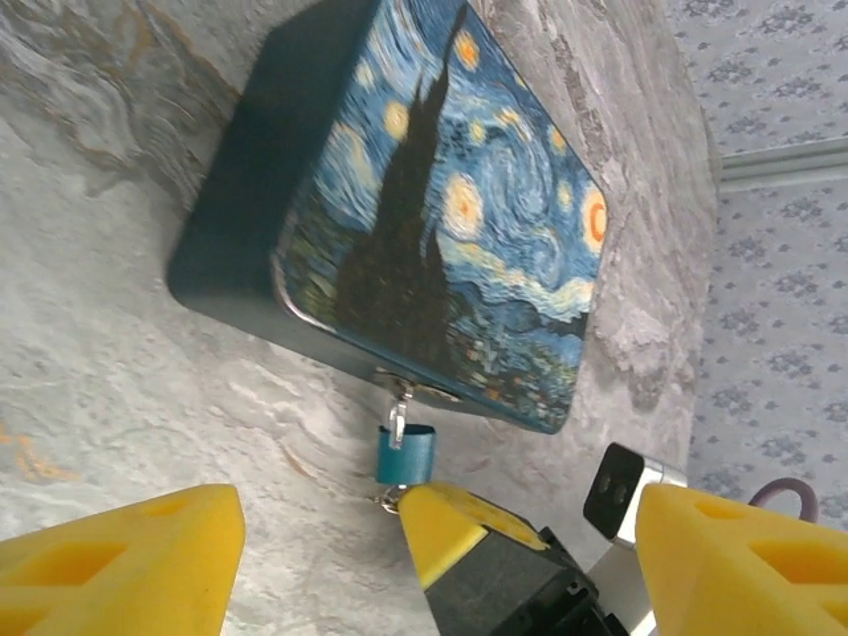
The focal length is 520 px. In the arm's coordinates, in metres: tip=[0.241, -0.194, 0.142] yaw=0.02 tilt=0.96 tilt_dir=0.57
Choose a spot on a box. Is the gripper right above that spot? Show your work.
Box: at (437, 227)
Where the gripper would land: (144, 422)
Gap right in the image ≈ 0.063 m
Gap up in the image ≈ 0.066 m
Image right, in the arm's axes = (cos(yaw), sin(yaw)) = (cos(0.02), sin(0.02)) = (1.000, 0.020)
Image up, in the arm's axes = (-sin(yaw), cos(yaw)) = (-0.020, 1.000)
Move = gap right * image right + gap up * image up = 0.063 * (1.000, 0.020) + 0.066 * (-0.020, 1.000) = (0.062, 0.067) m
Goal = tip + move = (0.241, -0.194) + (0.062, 0.067) = (0.303, -0.127) m
Distance to move = sqrt(0.062^2 + 0.067^2) = 0.091 m
Lined up (within 0.02 m)? 0.091 >= 0.02, so no
